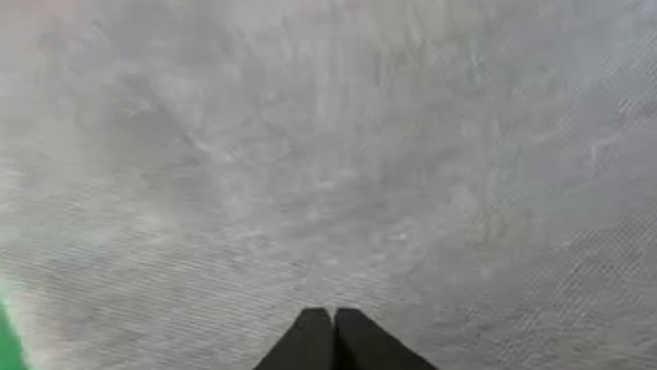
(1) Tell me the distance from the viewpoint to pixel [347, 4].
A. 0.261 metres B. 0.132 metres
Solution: B
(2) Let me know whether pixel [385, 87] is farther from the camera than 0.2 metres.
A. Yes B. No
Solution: B
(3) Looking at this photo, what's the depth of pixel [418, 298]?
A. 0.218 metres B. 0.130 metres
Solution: B
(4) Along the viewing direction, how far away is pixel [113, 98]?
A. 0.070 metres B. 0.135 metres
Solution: B
